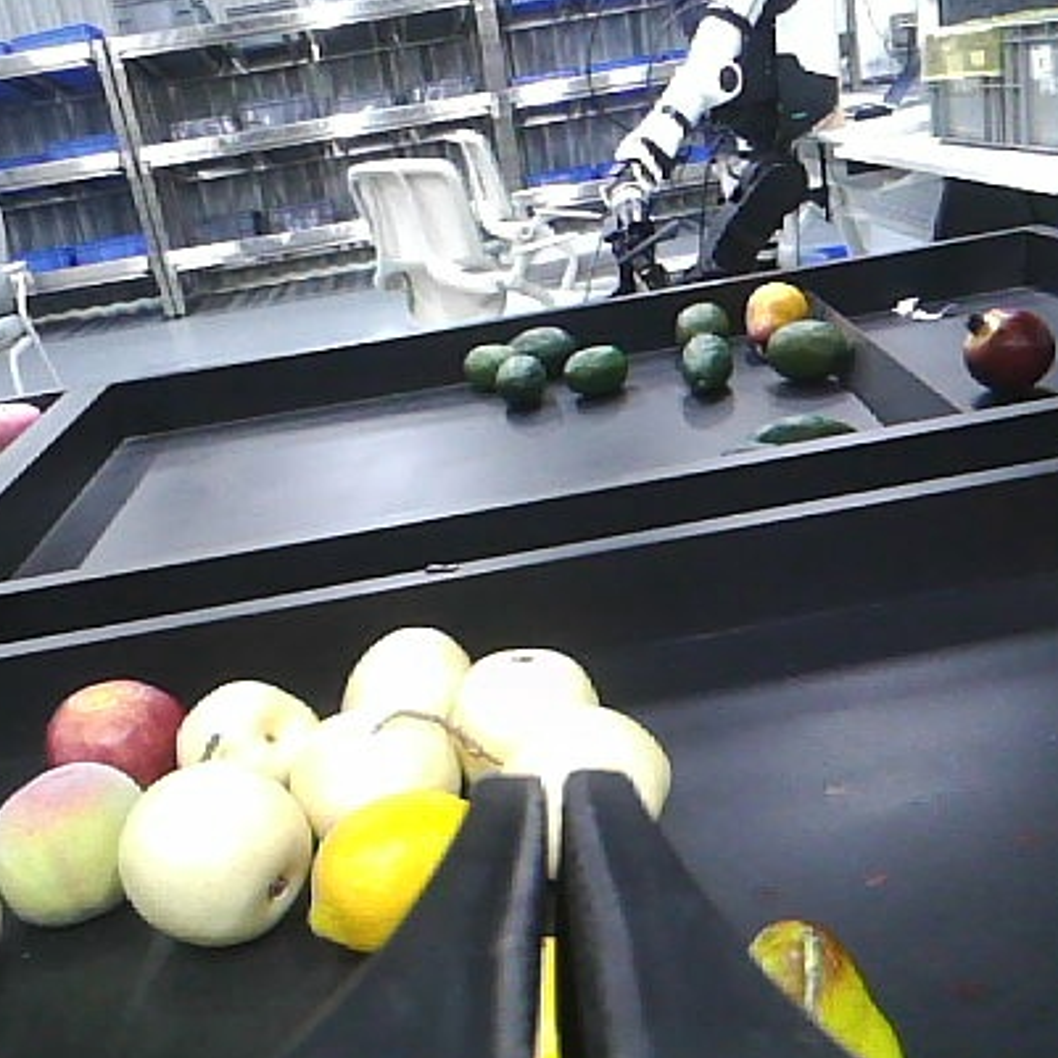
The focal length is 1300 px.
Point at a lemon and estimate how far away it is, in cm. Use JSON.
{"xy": [381, 853], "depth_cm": 57.6}
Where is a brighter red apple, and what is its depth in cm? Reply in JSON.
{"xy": [112, 721], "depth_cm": 72.6}
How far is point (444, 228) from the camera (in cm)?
312.3
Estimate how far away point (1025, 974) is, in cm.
52.0
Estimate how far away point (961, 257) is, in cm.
162.7
